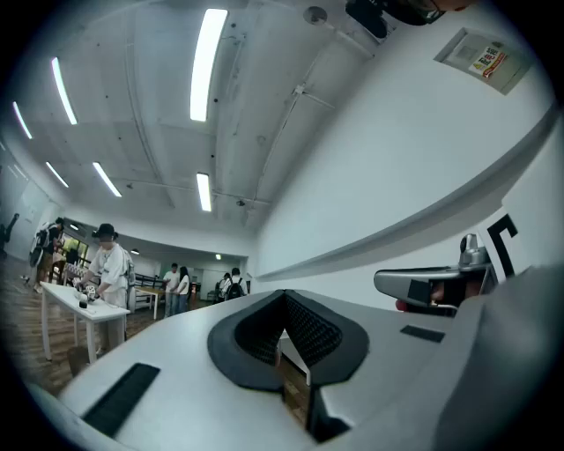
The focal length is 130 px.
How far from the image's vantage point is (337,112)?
1210mm

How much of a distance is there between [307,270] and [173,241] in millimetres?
3856

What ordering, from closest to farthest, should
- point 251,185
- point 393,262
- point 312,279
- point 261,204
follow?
point 393,262, point 312,279, point 251,185, point 261,204

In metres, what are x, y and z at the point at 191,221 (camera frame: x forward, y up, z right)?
(3.660, 0.107, -2.823)

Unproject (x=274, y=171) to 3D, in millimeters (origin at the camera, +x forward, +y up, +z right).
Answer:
(2372, 1000, -155)

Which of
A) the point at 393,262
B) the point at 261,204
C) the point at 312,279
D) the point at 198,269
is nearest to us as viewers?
the point at 393,262

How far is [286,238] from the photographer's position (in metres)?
1.952

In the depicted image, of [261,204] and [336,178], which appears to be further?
[261,204]

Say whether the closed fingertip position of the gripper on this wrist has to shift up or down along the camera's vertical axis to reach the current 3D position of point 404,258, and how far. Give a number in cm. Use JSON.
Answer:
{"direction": "down", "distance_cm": 15.4}

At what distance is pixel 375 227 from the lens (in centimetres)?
72.0

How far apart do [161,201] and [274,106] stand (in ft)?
14.355

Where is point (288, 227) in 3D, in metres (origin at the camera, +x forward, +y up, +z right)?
(1.962, -0.040, 0.085)

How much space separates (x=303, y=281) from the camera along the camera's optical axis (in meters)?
1.630

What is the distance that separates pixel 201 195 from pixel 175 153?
3.422ft

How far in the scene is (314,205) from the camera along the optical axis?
1.425 meters

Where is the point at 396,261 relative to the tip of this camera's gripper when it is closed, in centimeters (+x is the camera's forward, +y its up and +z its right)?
(57.5, -17.8, 71.5)

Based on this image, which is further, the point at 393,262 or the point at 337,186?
the point at 337,186

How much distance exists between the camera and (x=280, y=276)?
2.323 metres

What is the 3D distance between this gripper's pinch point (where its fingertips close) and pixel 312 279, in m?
1.517

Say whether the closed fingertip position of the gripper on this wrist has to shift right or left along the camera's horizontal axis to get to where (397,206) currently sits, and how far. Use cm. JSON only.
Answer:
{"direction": "right", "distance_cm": 62.8}

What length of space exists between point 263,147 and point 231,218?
2.670m

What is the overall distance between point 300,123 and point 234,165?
1.436m

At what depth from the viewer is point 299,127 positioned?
164.7 centimetres

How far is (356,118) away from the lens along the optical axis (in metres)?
0.930

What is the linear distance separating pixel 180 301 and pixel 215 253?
163.9 cm

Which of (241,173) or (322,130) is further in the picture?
(241,173)

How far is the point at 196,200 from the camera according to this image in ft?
11.069
